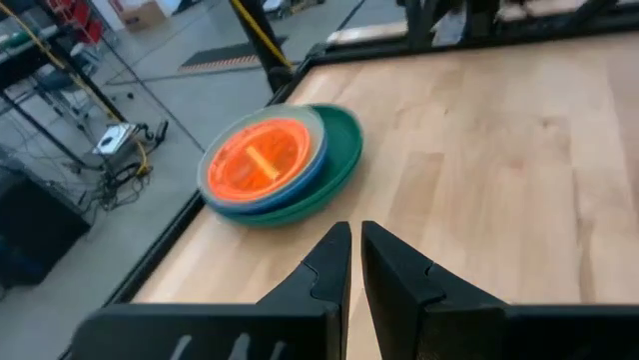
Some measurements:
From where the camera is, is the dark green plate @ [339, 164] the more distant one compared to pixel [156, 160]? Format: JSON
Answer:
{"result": false}
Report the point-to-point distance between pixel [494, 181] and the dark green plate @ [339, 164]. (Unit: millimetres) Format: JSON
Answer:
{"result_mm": 196}
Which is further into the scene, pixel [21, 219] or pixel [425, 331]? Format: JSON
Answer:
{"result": "pixel [21, 219]"}
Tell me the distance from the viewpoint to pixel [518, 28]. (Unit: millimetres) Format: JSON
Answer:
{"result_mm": 578}
